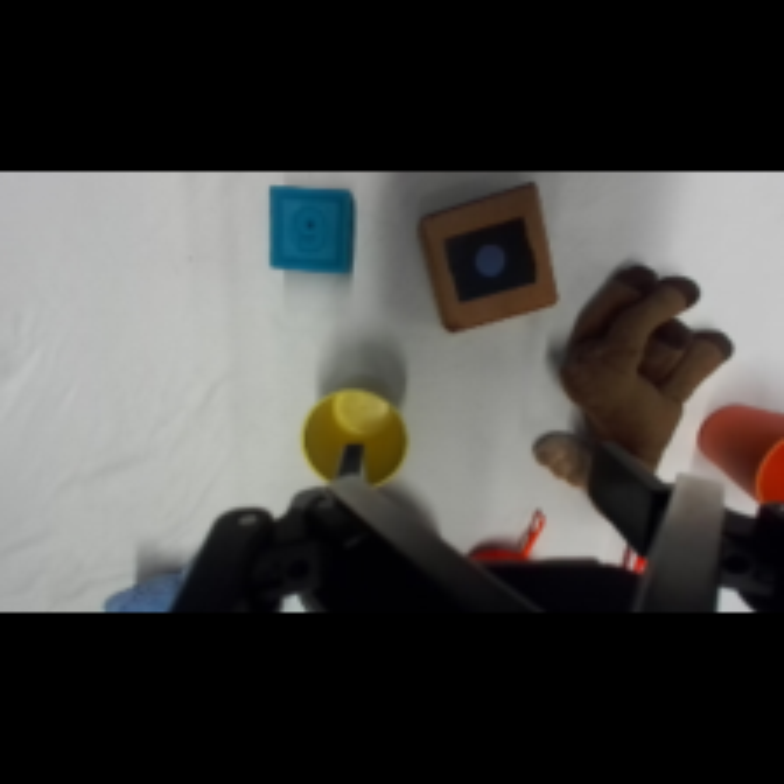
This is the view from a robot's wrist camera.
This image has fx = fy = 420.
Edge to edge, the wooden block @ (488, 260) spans 3 inches.
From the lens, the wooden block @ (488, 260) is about 12 inches away.
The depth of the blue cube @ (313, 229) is 12 inches.
